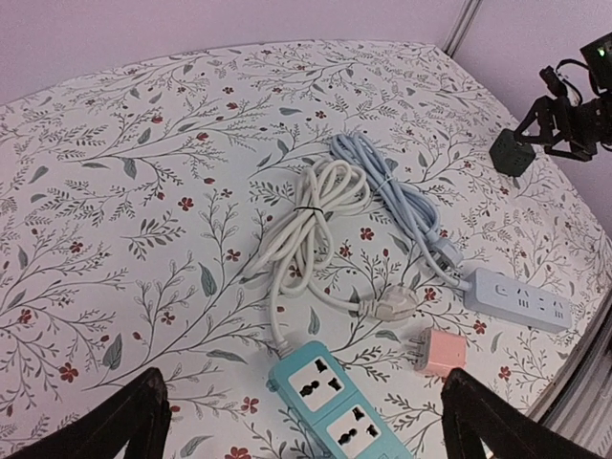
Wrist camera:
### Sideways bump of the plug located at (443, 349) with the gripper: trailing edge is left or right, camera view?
Left

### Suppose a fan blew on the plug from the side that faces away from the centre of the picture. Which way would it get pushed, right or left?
Left

